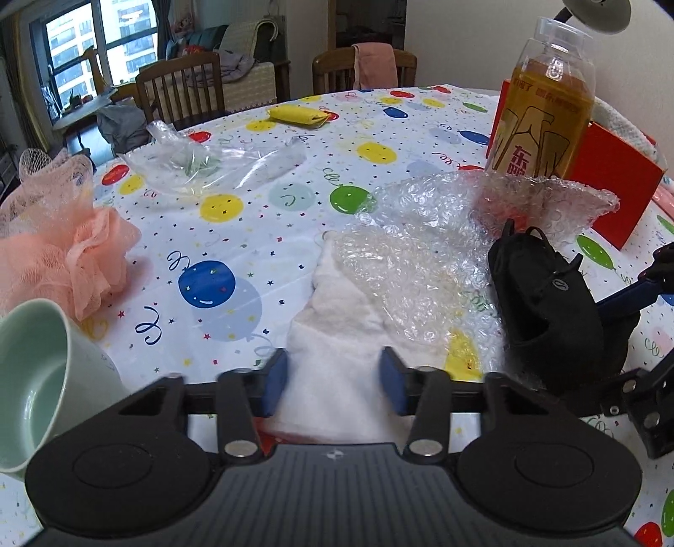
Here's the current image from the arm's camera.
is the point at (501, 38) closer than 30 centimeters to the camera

No.

